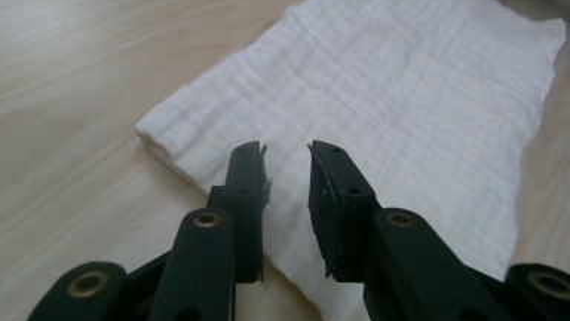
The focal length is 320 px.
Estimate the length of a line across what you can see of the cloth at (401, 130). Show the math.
True span: about 15.1 cm
Edge pixels: (283, 15), (514, 242)
Span in pixels = sqrt((514 - 283)^2 + (242 - 15)^2) = 324 px
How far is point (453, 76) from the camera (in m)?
0.19
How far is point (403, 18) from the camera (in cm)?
21.3
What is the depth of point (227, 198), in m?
0.08
